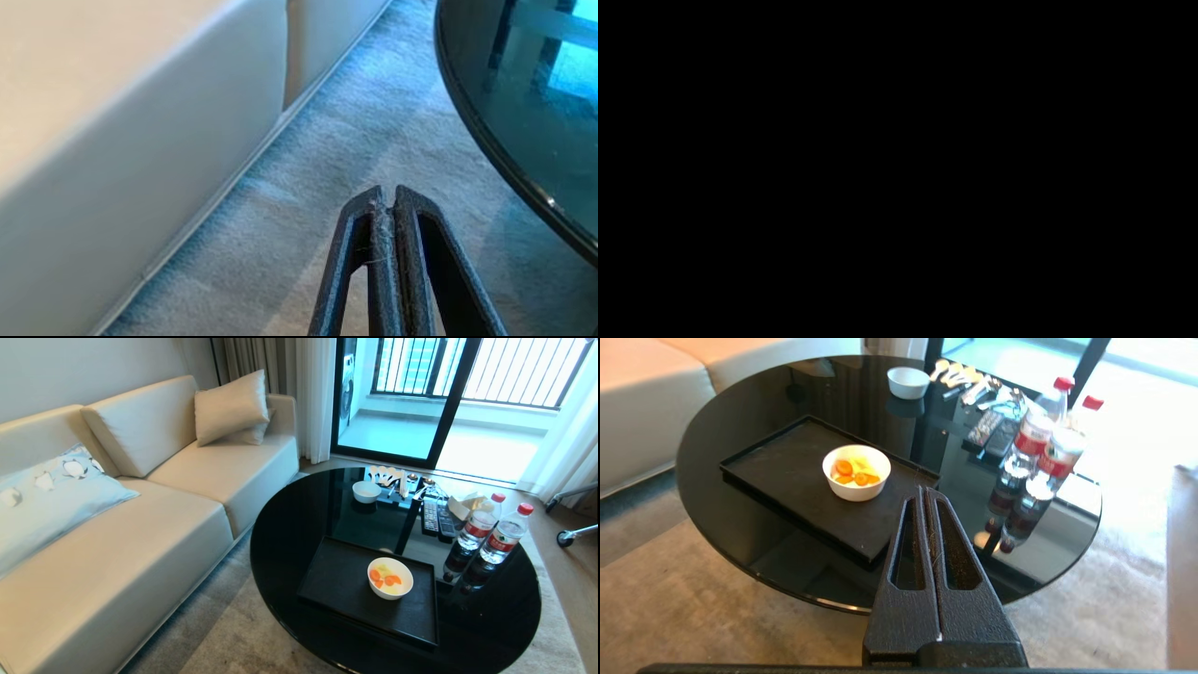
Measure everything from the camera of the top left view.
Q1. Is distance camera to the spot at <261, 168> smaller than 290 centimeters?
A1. yes

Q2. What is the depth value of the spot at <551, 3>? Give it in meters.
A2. around 0.78 meters

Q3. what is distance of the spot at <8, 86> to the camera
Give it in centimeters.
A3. around 64 centimeters

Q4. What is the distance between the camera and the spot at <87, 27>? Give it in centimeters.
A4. around 73 centimeters

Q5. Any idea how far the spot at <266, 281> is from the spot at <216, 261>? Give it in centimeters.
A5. around 9 centimeters

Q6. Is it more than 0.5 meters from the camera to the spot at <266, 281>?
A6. yes

